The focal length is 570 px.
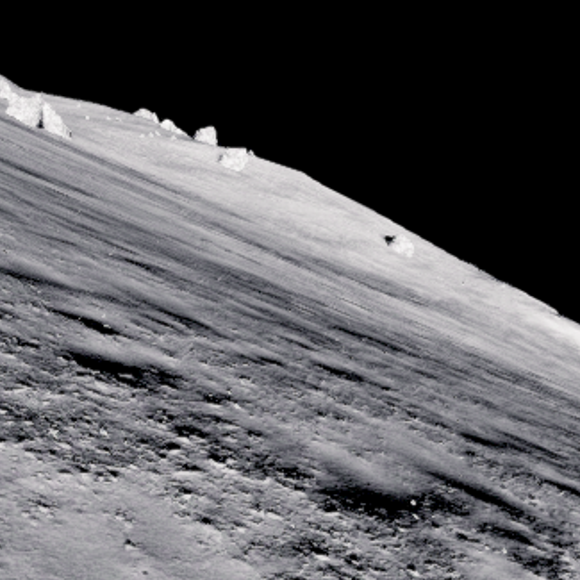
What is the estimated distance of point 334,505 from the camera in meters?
3.46

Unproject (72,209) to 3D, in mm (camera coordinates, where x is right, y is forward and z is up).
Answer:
(-5047, 13477, 1755)

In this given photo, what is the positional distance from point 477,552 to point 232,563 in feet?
6.79

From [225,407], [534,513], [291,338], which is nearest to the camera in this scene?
[225,407]

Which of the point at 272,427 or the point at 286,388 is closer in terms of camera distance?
the point at 272,427

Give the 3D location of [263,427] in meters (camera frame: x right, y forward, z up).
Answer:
(-0.21, 4.35, -1.09)

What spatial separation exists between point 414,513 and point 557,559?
1295mm

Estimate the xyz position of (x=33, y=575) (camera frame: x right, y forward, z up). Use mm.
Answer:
(-898, 1832, -997)

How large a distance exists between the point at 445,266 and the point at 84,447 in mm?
79163

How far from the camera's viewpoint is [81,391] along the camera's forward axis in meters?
3.57

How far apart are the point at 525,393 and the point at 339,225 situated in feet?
187

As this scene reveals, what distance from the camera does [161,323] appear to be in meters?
6.27

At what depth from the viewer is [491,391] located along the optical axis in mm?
13367

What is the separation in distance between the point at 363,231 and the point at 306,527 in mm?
73040

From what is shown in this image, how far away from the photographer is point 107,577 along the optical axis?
1978 millimetres

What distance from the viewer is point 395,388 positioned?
334 inches

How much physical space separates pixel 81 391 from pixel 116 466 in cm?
92

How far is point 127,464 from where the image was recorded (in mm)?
2884

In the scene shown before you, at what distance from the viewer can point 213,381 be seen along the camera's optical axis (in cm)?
499

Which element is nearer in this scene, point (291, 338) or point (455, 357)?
point (291, 338)

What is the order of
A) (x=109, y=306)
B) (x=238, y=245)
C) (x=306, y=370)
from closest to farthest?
(x=109, y=306), (x=306, y=370), (x=238, y=245)

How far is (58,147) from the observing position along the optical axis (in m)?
42.4

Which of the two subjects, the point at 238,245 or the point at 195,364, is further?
the point at 238,245
